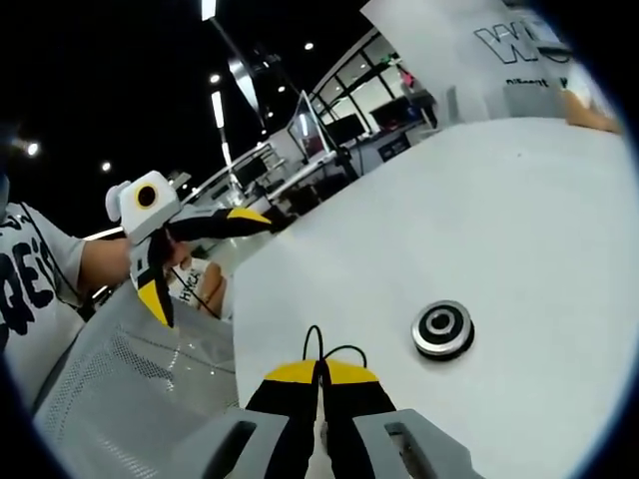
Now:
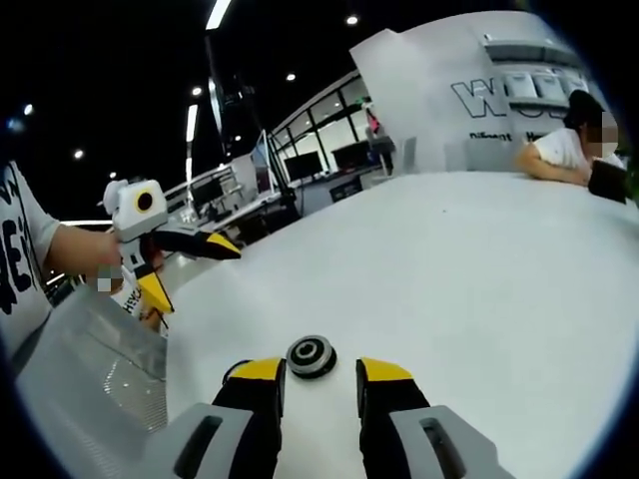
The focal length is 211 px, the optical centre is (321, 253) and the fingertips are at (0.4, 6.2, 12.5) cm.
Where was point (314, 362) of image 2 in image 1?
[452, 339]
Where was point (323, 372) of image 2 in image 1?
[460, 352]
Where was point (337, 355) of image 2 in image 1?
[475, 330]
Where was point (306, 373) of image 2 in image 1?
[441, 354]
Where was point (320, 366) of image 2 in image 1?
[460, 344]
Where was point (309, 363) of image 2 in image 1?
[445, 341]
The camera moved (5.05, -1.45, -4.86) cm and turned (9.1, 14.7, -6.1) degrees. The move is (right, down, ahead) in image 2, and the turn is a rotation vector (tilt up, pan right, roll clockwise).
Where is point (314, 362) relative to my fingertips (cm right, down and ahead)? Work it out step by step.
Match in image 1: (452, 339)
Lens distortion: too large to triangulate
Depth ≈ 15.6 cm
Right of the camera ≈ -0.6 cm
Down from the camera ≈ 8.9 cm
Offset = (right, down, depth) − fingertips = (-0.6, 8.9, 15.6) − (0.4, 6.2, 12.5) = (-1.0, 2.7, 3.1) cm
Between the fingers? no
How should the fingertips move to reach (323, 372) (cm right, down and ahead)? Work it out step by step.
Match in image 1: (460, 352)
Lens distortion: too large to triangulate
Depth ≈ 15.5 cm
Right of the camera ≈ 0.2 cm
Down from the camera ≈ 9.8 cm
Offset = (right, down, depth) − fingertips = (0.2, 9.8, 15.5) − (0.4, 6.2, 12.5) = (-0.2, 3.6, 3.0) cm
Between the fingers? no
